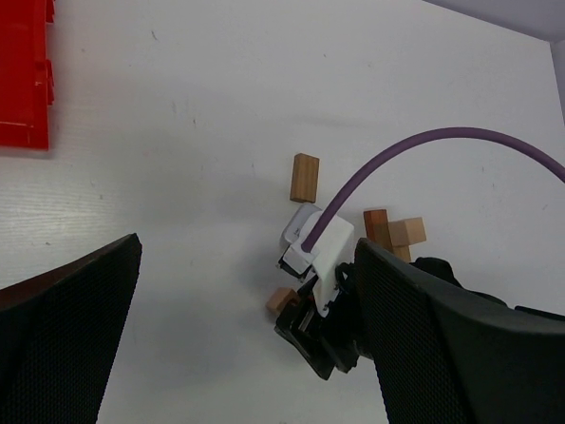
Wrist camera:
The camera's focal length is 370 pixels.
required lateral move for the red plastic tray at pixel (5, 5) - left
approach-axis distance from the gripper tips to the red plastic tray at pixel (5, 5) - 299 millimetres
